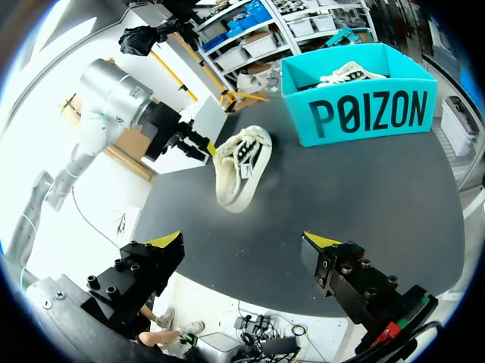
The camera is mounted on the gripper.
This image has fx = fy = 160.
Comparing the shoe at <241, 159> with the shoebox at <339, 113>, the object at greater depth is the shoe.
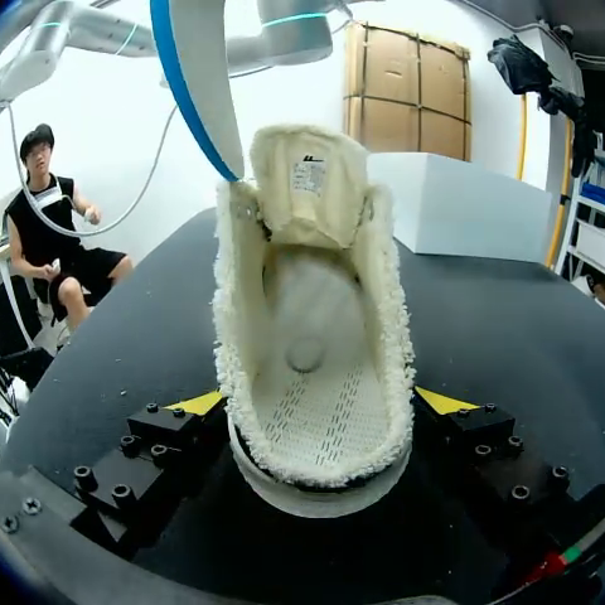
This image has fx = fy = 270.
Comparing the insole with the shoe, the object at greater depth is the shoe.
